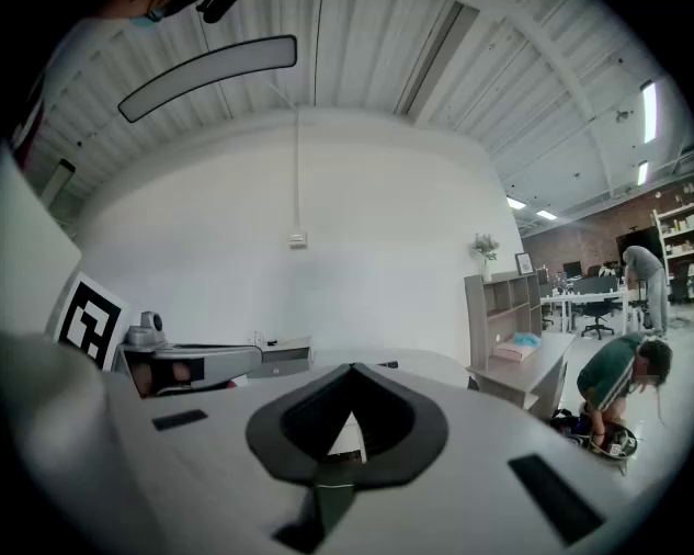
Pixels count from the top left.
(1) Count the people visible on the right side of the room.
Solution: Two people
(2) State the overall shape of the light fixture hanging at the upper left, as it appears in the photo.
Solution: A long, slightly curved bar
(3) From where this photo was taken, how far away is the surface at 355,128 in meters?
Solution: about 0.994 meters
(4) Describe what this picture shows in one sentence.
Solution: A fisheye view past a grey and black gripper shows a bright office with a white wall, a wooden desk with shelves, and people bending over on the right.
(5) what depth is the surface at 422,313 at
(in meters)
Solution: about 0.865 meters
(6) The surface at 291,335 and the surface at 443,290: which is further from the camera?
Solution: the surface at 443,290
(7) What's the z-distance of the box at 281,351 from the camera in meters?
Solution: about 0.617 meters
